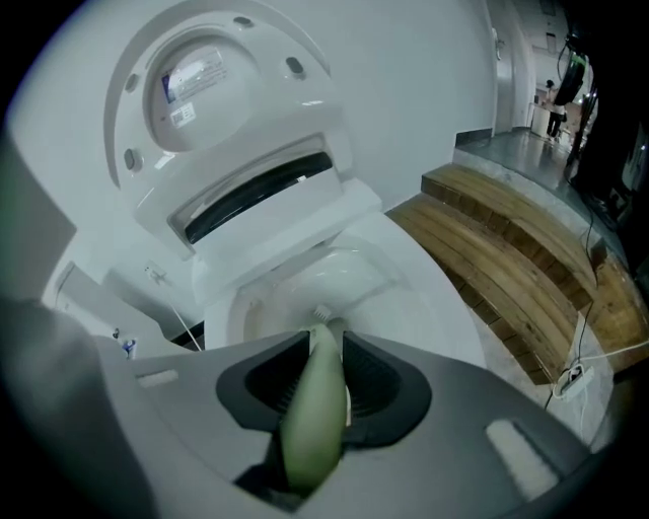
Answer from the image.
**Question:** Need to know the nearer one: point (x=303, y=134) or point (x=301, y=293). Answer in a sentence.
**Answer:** Checking point (x=303, y=134) against point (x=301, y=293), the one with less depth is point (x=303, y=134).

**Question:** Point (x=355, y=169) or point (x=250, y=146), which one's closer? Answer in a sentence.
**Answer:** Of point (x=250, y=146) and point (x=355, y=169), nearest the camera position is point (x=250, y=146).

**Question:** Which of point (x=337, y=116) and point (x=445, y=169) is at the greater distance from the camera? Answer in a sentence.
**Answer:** Comparing how far point (x=337, y=116) and point (x=445, y=169) are from the camera, the farther is point (x=445, y=169).

